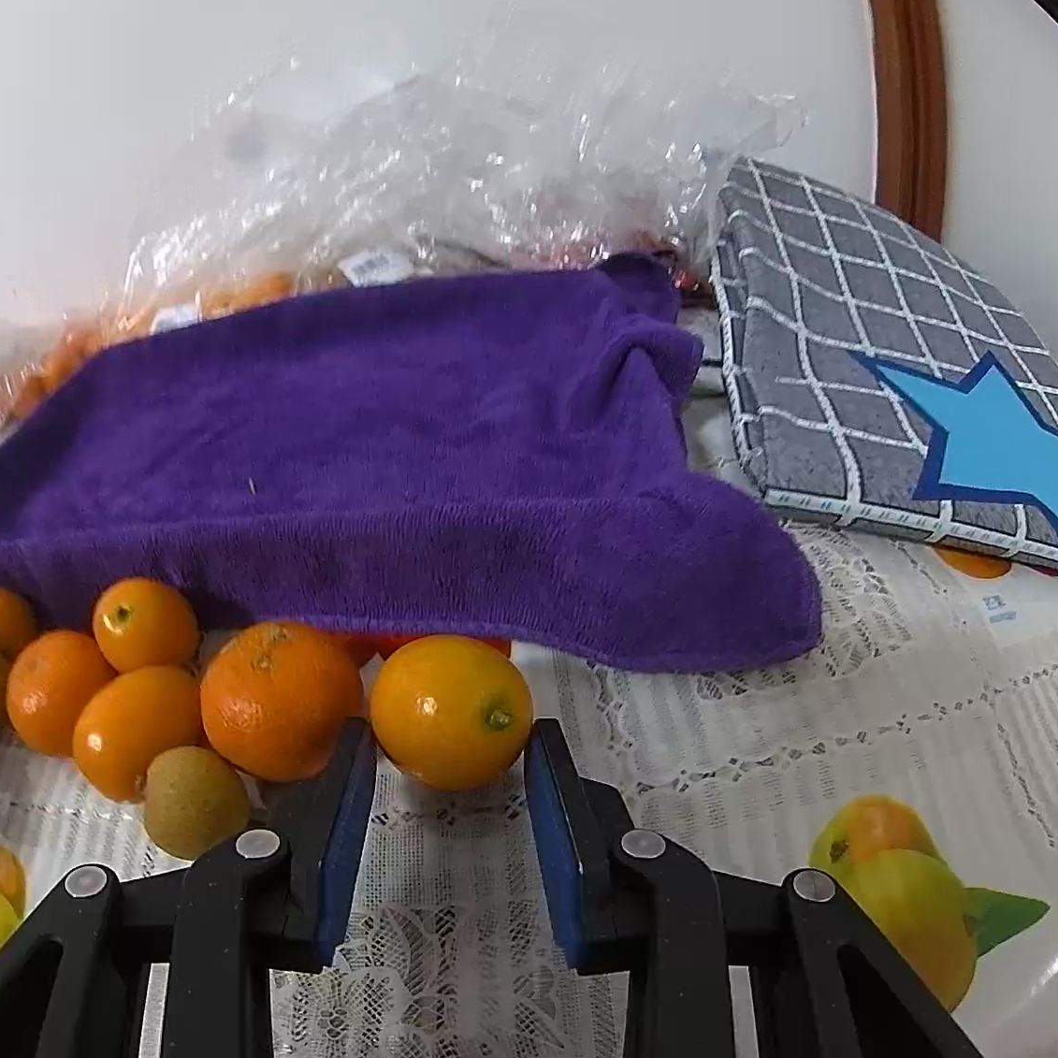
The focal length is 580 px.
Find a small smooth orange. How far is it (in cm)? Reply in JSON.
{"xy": [451, 712], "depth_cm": 11.0}
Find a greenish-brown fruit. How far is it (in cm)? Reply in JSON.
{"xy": [196, 799], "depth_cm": 11.5}
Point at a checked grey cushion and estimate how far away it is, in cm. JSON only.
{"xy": [907, 364], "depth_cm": 20.0}
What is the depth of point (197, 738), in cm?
13.6
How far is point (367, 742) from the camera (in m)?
0.110
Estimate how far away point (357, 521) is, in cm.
14.6
